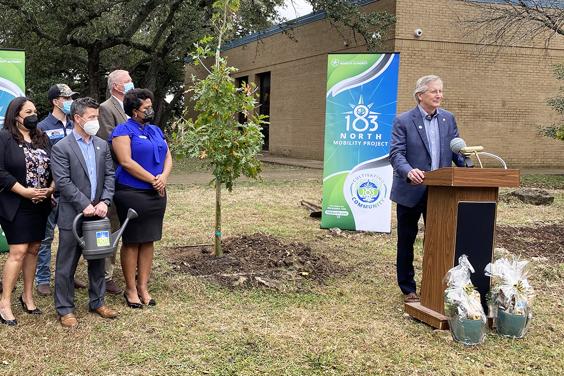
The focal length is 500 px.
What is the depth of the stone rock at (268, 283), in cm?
496.1
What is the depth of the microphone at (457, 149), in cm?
410.2
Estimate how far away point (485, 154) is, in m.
4.059
